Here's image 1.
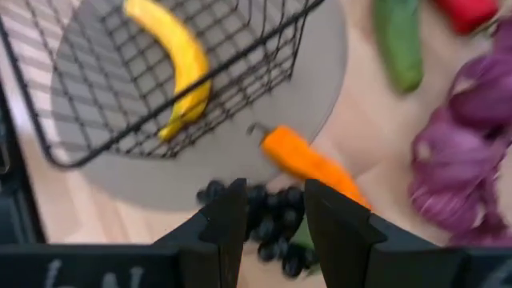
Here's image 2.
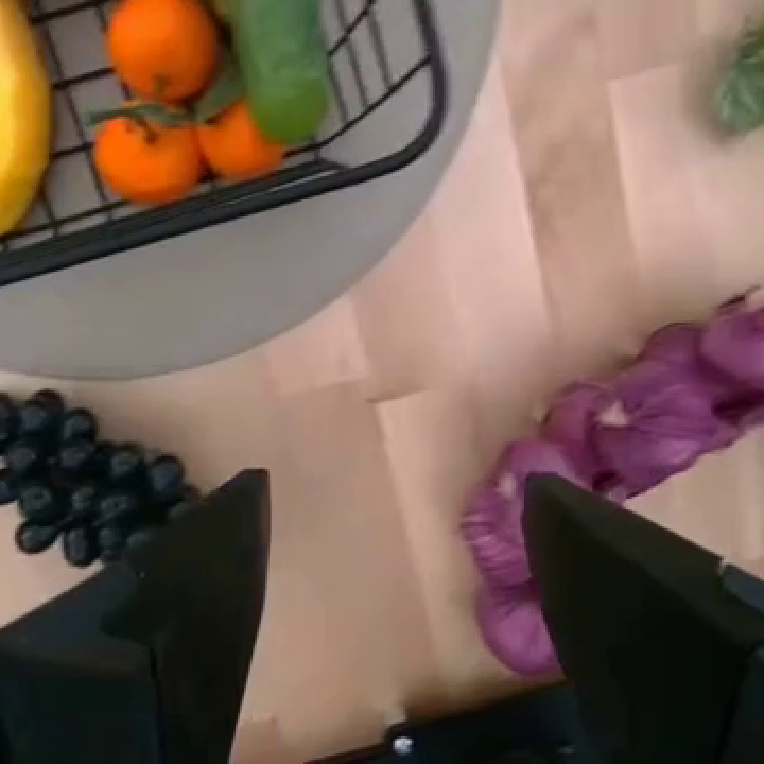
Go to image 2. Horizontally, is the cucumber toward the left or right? left
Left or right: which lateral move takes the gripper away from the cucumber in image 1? left
